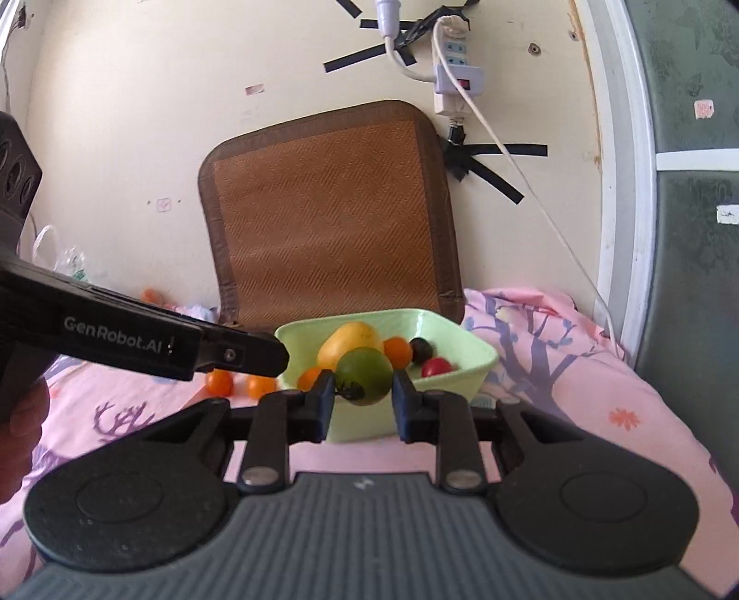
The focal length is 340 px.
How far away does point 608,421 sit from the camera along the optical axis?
0.220 metres

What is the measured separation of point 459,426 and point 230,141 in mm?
556

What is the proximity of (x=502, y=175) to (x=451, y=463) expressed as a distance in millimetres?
494

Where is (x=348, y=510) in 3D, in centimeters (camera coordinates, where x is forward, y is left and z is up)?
(4.8, 0.2, -3.5)

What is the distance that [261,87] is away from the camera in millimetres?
469

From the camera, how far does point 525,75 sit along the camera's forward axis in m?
0.411

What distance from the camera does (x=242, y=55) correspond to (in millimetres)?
454

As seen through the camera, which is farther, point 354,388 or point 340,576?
point 354,388

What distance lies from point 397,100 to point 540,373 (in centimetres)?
40.5

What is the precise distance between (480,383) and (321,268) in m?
0.322

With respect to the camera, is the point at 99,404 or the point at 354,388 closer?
the point at 354,388

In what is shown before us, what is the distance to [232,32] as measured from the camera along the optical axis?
1.448ft

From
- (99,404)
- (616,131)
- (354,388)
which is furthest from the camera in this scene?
(616,131)

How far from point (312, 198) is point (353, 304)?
0.169m

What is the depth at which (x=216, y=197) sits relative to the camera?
1.695 feet

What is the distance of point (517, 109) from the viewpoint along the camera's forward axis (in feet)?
1.412

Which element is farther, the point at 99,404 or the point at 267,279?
the point at 267,279

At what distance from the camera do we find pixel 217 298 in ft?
1.905

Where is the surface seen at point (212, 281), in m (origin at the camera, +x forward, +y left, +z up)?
(0.572, 0.262, 0.025)

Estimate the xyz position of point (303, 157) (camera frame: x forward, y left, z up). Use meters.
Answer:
(0.475, 0.084, 0.204)

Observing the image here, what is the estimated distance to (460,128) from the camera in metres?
0.447

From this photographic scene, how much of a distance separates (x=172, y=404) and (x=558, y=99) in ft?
2.164

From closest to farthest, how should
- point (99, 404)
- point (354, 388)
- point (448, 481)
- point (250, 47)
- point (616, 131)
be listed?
point (448, 481), point (354, 388), point (99, 404), point (616, 131), point (250, 47)
